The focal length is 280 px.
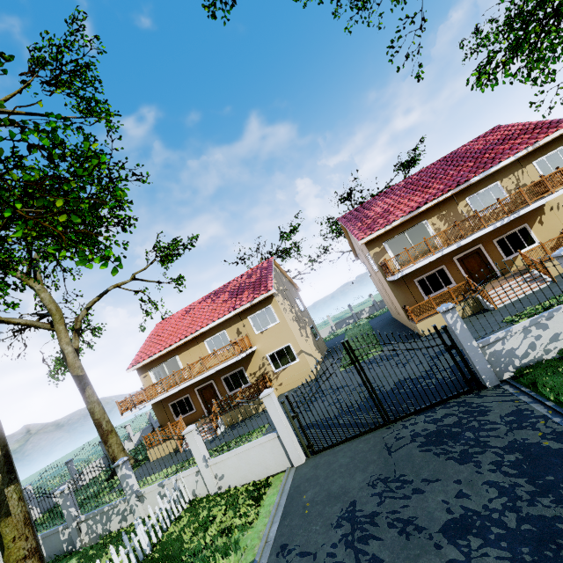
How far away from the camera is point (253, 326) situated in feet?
67.2

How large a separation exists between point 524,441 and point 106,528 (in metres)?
14.4

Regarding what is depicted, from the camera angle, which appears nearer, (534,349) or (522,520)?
(522,520)

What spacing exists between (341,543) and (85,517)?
11.5 metres

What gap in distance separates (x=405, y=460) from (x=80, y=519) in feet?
42.6

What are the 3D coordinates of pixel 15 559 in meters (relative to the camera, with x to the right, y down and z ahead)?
(-7.02, 7.34, 7.42)

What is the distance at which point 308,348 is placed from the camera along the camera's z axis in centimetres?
2147

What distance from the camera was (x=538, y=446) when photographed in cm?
533

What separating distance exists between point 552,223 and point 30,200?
2492cm

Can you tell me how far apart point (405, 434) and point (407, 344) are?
9062 millimetres

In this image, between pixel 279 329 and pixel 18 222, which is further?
pixel 279 329

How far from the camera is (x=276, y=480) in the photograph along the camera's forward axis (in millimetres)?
9016

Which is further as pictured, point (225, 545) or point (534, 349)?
point (534, 349)

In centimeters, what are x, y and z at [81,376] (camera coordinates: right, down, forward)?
(-1516, 723, 2133)

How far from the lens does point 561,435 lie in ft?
17.5

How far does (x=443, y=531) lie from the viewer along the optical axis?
15.3 feet

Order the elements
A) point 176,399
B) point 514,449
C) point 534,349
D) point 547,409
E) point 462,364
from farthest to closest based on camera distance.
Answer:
point 176,399, point 462,364, point 534,349, point 547,409, point 514,449

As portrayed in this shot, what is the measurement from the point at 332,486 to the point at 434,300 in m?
14.0

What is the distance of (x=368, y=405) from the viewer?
10.9 m

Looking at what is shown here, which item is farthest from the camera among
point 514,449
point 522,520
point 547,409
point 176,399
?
point 176,399

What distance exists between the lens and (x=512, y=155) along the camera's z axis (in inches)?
643

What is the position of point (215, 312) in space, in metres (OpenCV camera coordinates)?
(-5.08, 2.39, 21.53)

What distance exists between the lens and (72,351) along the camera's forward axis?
21672 millimetres
